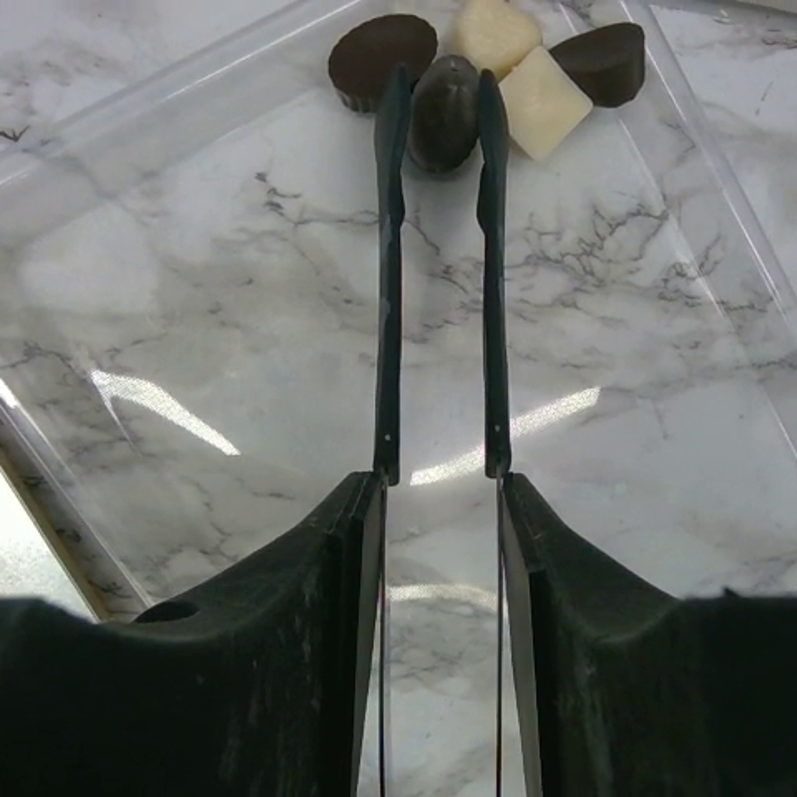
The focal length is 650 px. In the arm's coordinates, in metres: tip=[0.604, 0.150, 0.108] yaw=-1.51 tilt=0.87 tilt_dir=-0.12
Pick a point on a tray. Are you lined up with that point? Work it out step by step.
Tray: at (155, 308)
Spot straight below the gripper: (405, 454)
Offset right in the picture ≈ -0.081 m
Offset up in the picture ≈ 0.051 m
Picture right, in the arm's axes = (cos(yaw), sin(yaw)) = (cos(-1.51), sin(-1.51)) = (0.061, -0.998)
Picture up, in the arm's axes = (-sin(yaw), cos(yaw)) = (0.998, 0.061)
Move = offset right · picture right + offset up · picture up = -0.081 · (0.061, -0.998) + 0.051 · (0.998, 0.061) = (0.046, 0.084) m
Target = tip + move = (0.604, 0.150) + (0.046, 0.084) = (0.650, 0.234) m
Distance to move = √(0.046² + 0.084²) = 0.096 m
Lined up (within 0.02 m)? 0.096 ≥ 0.02, so no
